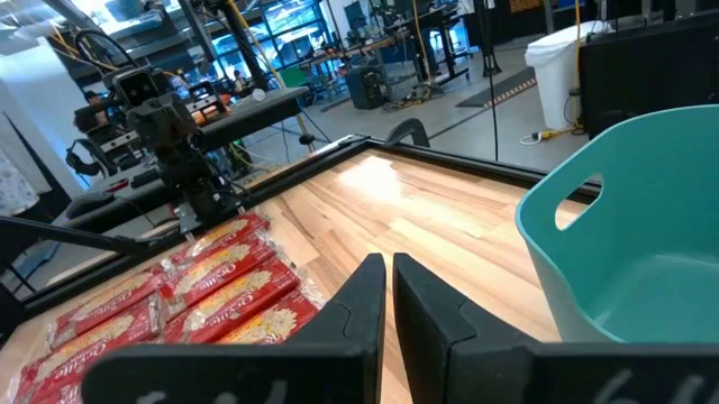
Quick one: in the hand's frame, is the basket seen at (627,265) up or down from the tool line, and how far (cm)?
9.0 cm down
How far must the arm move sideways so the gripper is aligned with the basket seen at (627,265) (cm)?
20.2 cm to the right
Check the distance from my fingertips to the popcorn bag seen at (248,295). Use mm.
355 mm
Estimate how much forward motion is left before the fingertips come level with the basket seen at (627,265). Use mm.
153 mm
